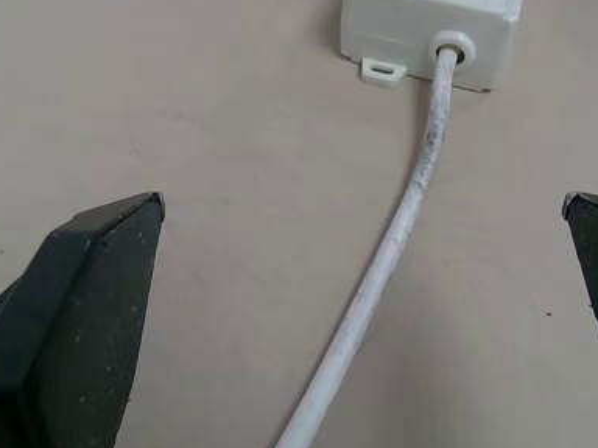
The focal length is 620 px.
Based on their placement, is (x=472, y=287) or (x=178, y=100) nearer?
(x=472, y=287)

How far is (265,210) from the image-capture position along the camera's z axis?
0.177 meters

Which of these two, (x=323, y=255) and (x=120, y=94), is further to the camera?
(x=120, y=94)

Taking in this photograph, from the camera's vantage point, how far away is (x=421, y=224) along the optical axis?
0.172 metres

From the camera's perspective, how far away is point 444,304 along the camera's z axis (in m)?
0.160

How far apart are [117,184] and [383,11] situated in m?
0.099

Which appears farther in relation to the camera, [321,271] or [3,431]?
[321,271]

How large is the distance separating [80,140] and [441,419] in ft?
0.445

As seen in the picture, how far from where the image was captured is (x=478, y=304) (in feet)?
0.525

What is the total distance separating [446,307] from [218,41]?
13.0cm

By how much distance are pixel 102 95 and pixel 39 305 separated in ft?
0.515

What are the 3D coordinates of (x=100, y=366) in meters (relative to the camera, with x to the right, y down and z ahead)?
(-0.024, 0.017, 0.075)

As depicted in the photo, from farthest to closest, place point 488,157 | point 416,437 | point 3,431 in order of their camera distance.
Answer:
point 488,157, point 416,437, point 3,431

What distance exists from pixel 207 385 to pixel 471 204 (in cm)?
8.9

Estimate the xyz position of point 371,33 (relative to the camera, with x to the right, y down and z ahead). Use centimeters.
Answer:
(2.4, -6.3, 19.9)

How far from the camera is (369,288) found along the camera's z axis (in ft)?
0.513

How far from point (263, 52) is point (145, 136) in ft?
0.183

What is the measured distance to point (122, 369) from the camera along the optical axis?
0.274 feet

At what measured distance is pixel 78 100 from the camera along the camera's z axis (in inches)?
8.14

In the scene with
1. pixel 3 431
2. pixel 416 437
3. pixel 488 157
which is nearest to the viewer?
pixel 3 431

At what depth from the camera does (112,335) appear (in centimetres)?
7.9

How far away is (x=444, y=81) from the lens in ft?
0.618

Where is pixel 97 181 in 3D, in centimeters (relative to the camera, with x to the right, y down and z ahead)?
(-6.1, -1.3, 18.5)
